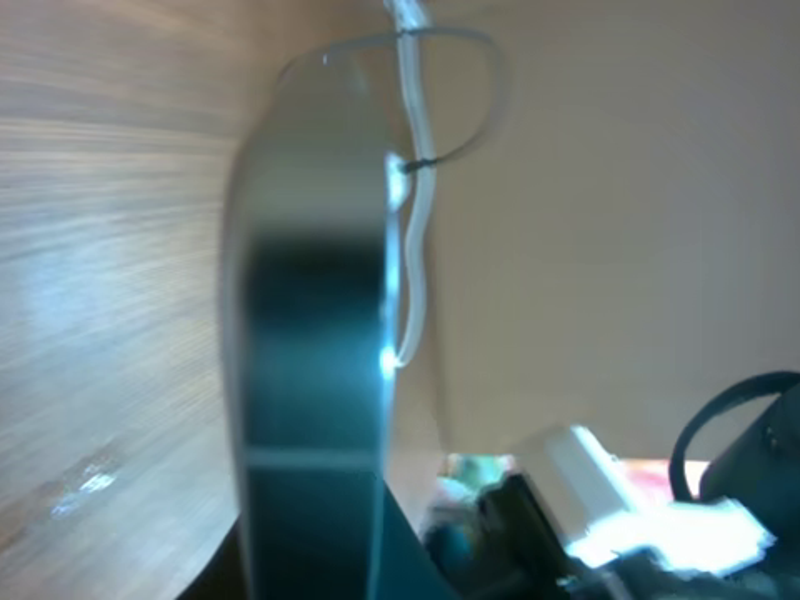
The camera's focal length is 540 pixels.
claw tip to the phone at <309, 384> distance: 2.0 inches
